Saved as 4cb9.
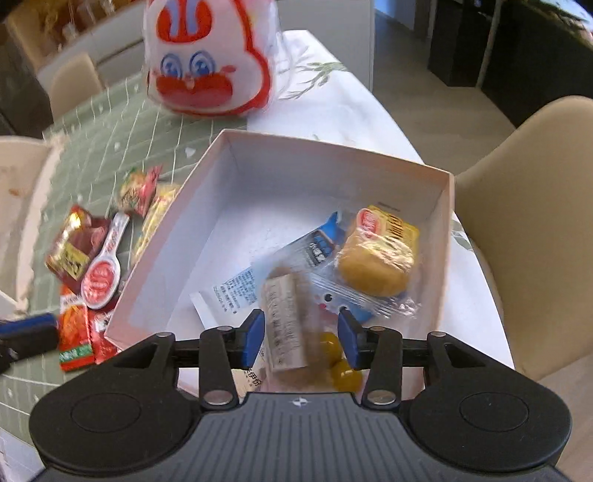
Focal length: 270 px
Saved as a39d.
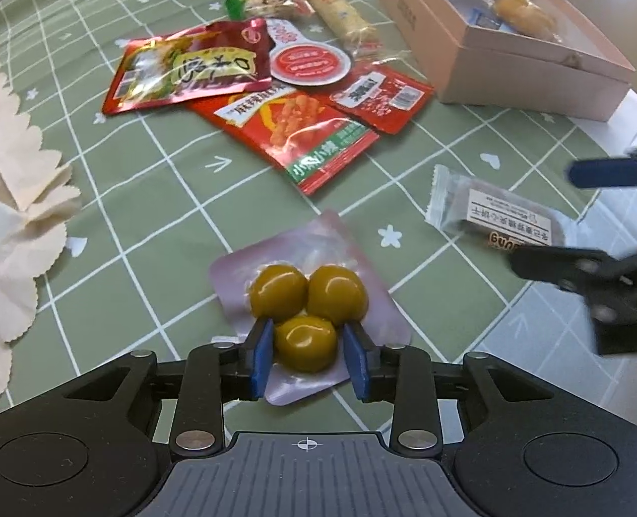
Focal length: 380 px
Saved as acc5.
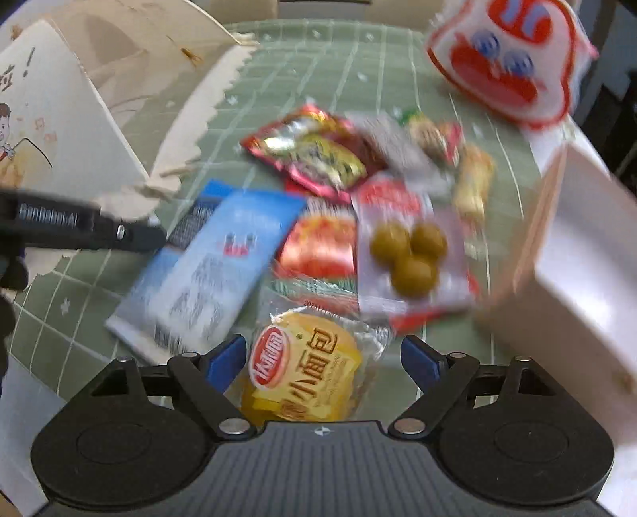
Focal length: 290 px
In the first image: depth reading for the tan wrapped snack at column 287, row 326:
13.7 centimetres
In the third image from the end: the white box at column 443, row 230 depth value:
17.4 centimetres
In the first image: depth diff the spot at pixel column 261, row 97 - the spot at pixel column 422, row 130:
-112.5 centimetres
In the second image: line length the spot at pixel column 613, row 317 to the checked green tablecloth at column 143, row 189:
24.5 centimetres
